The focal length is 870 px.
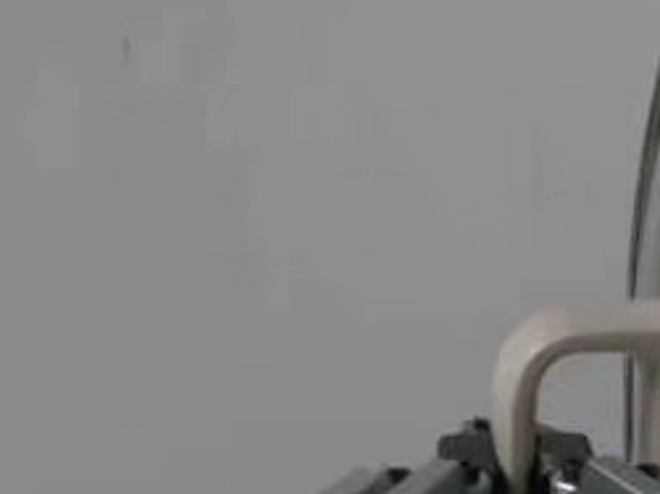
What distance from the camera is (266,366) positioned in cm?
47.9

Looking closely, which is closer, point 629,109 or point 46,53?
point 629,109

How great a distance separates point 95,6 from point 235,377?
20.8 cm

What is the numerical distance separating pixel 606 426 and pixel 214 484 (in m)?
0.218

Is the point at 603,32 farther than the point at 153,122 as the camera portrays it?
No

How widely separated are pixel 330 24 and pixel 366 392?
19.7 centimetres

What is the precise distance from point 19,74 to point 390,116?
7.69 inches

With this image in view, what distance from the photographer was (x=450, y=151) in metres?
0.457

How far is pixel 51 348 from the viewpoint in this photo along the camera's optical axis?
1.614ft

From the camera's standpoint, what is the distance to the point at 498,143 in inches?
17.86

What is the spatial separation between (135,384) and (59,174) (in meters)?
0.119

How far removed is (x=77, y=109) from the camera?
1.570 feet

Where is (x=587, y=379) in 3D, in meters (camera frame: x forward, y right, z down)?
(0.465, 0.143, 0.074)

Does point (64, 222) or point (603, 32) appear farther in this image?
point (64, 222)

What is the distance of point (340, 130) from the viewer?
0.463m

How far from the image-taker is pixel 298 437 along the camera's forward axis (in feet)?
1.577

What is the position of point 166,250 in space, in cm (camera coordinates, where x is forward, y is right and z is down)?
(48.0, -8.5, 0.2)

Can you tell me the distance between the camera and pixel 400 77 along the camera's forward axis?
457 millimetres

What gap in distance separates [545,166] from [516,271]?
5.9cm

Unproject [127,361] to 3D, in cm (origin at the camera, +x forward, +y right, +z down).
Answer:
(48.8, -10.7, 6.1)

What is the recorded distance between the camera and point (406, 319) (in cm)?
46.8
